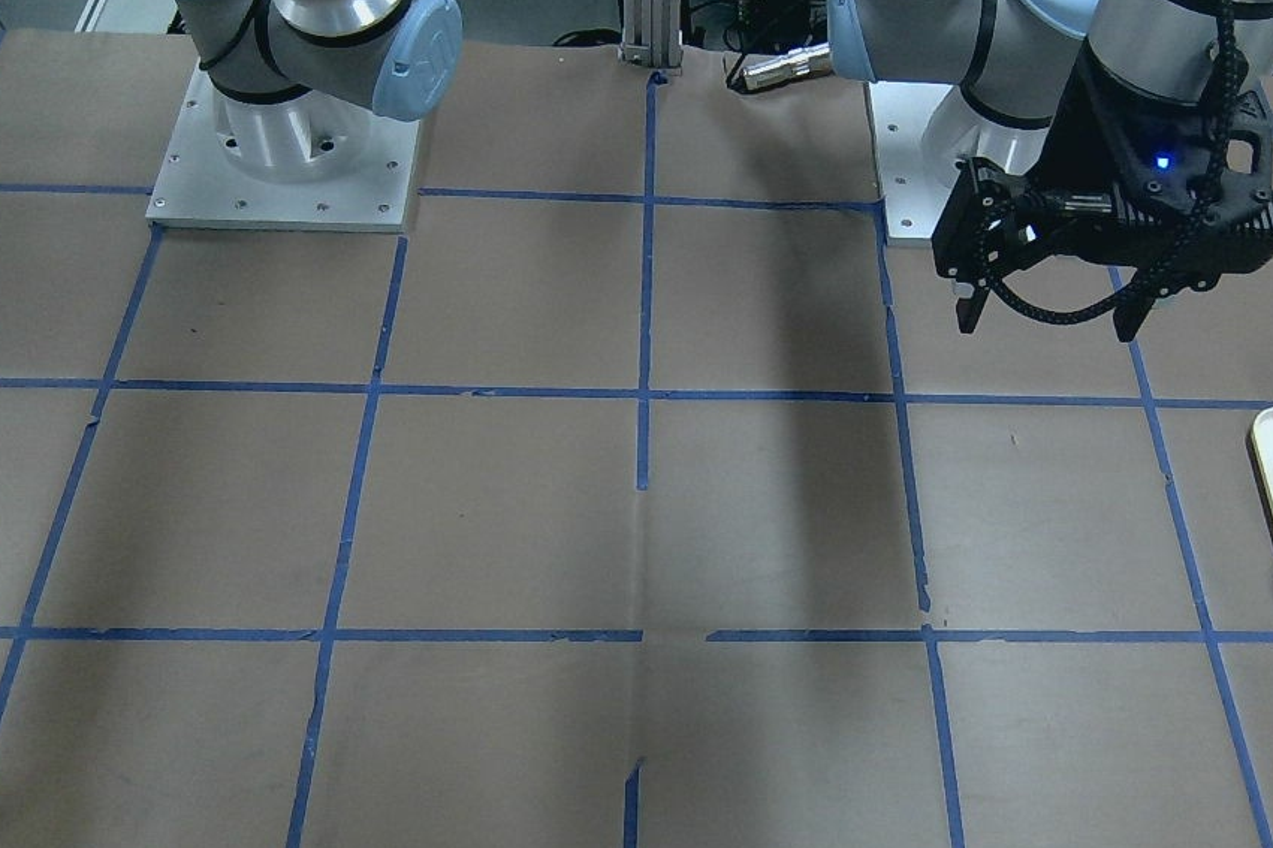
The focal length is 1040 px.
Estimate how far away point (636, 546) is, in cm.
89.1
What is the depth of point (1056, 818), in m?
0.796
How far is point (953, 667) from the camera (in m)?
0.852
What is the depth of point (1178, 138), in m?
0.438
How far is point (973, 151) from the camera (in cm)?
107.1
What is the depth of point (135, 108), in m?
1.118
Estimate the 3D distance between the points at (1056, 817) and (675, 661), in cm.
31.6
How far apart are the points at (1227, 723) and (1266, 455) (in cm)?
26.9
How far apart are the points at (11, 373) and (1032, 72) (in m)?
0.976
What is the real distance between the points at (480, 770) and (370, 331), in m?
0.441
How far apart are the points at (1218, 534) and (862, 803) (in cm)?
40.7
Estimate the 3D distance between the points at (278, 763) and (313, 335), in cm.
40.6
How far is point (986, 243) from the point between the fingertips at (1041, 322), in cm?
6.8
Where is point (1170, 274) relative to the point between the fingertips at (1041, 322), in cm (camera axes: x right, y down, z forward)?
5.3, -1.8, -4.9
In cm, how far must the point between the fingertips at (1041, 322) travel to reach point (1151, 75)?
18.4
